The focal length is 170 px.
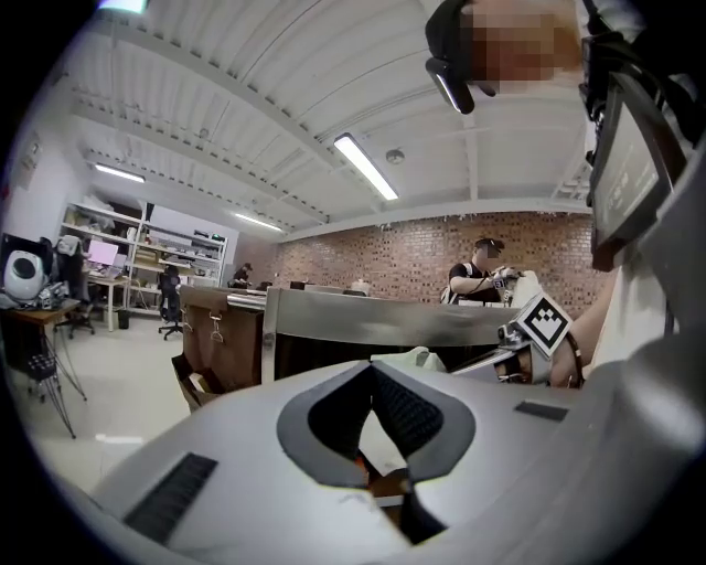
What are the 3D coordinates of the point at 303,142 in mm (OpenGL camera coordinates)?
(-624, 1506, -1484)

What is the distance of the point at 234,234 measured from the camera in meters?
3.465

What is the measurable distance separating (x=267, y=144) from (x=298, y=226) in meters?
2.523

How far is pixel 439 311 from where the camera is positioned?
281 millimetres

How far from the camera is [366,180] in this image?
226.8 cm

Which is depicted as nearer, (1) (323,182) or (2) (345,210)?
(1) (323,182)

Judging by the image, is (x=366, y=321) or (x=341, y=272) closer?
(x=366, y=321)

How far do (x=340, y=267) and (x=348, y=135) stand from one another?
7.201 ft

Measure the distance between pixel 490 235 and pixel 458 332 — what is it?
7.751 ft

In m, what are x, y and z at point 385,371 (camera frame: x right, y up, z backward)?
(0.014, -0.053, -0.088)

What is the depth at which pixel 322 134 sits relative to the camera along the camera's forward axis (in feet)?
4.923

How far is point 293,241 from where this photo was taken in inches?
160.33

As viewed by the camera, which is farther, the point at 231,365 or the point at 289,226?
the point at 289,226

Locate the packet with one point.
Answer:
(414, 358)

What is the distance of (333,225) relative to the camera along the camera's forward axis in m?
3.390

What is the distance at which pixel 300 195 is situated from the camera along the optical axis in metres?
2.794

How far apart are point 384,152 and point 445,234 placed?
1.397m

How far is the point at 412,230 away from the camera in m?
2.527
